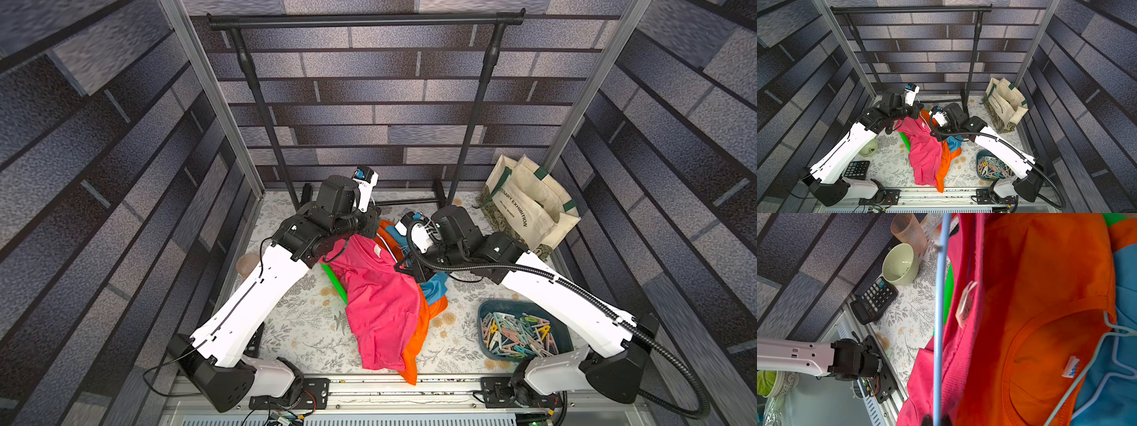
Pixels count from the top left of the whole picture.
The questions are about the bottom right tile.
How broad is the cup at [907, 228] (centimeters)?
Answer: 7.4
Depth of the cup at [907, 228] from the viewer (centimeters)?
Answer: 44.1
